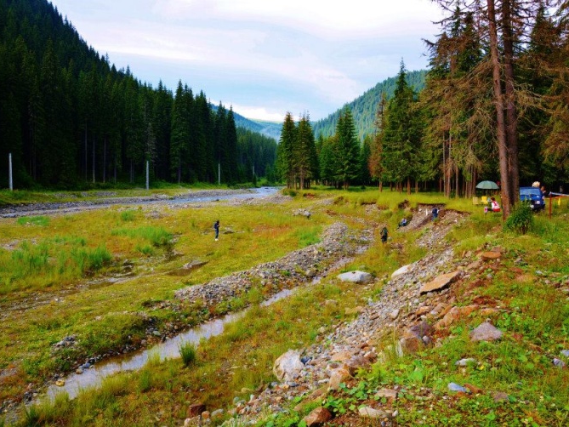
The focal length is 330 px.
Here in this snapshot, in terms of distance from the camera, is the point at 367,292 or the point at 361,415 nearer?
the point at 361,415

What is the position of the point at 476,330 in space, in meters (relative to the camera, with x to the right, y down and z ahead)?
(3.92, 2.38, 6.78)

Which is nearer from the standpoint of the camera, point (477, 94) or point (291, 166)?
point (477, 94)

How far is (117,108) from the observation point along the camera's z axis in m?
72.4

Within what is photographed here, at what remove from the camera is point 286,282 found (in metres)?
17.7

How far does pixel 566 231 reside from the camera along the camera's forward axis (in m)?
12.3

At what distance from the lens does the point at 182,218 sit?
3545 cm

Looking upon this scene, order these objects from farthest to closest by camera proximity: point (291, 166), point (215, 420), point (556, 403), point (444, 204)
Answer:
point (291, 166) > point (444, 204) > point (215, 420) > point (556, 403)

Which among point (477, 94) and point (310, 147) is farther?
point (310, 147)

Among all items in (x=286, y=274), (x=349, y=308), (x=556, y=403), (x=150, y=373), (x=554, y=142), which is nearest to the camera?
(x=556, y=403)

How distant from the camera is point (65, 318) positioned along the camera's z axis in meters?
12.5

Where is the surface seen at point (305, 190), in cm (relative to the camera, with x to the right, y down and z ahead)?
(463, -508, 7191)

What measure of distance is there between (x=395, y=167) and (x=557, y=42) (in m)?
36.2

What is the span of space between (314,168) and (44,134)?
171ft

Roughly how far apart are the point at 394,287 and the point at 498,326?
6.70 m

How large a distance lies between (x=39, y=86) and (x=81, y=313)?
59099 mm

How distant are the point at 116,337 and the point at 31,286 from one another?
27.0 feet

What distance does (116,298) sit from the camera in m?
14.6

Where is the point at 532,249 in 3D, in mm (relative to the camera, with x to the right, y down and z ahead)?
(7815, 1137, 10473)

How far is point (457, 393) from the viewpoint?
494 centimetres

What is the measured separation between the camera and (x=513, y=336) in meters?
6.38

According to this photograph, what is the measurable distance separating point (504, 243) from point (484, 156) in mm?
19077

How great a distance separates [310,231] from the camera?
29956 mm
